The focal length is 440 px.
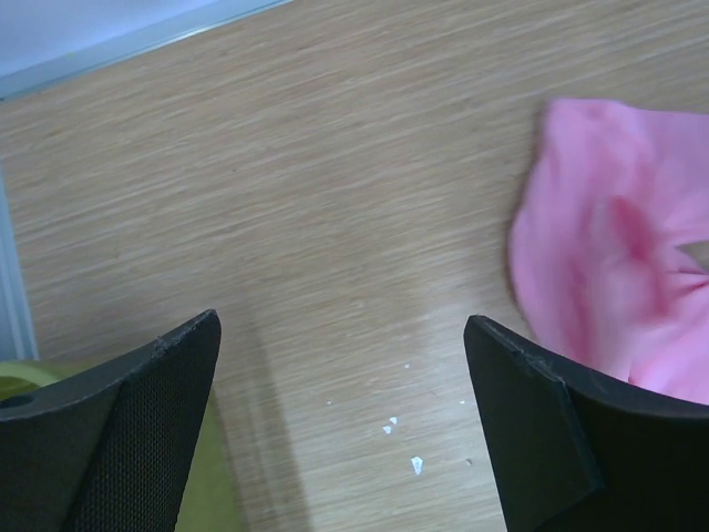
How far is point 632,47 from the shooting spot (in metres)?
0.407

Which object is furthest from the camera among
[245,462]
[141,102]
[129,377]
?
[141,102]

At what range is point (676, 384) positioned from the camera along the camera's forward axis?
0.351m

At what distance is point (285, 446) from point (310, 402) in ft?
0.157

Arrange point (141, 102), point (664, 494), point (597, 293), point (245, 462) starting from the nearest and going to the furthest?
point (664, 494), point (597, 293), point (245, 462), point (141, 102)

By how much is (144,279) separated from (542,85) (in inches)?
17.13

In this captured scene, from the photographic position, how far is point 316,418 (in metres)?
0.411

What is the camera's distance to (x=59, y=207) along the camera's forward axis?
45.4 centimetres

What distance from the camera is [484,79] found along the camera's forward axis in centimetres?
41.9

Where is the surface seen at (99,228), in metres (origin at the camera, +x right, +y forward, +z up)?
(-0.266, 0.448, 0.041)

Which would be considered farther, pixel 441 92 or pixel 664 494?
pixel 441 92

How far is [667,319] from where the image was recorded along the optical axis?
0.355m

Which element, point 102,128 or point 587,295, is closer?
point 587,295

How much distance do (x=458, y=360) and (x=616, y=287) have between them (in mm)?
152

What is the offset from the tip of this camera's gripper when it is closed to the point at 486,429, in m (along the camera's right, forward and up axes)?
(0.043, -0.020, -0.030)

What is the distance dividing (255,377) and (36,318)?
244mm

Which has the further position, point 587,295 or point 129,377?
point 587,295

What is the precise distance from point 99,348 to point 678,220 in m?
0.570

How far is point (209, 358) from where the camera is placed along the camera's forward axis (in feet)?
0.455

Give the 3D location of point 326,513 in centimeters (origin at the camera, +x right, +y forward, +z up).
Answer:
(-2.7, 40.3, -22.9)

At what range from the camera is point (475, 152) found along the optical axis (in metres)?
0.414

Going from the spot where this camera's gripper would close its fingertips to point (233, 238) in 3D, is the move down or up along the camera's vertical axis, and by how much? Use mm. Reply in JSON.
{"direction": "up", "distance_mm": 48}

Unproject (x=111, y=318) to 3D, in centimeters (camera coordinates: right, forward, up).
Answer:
(-24.8, 43.9, -5.1)

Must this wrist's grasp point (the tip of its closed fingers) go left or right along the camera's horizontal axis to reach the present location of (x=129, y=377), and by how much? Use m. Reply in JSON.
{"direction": "left", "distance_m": 0.044}

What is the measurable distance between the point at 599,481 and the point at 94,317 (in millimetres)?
481

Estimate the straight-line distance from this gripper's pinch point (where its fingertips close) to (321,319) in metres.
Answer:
0.271

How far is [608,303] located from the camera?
1.234 feet
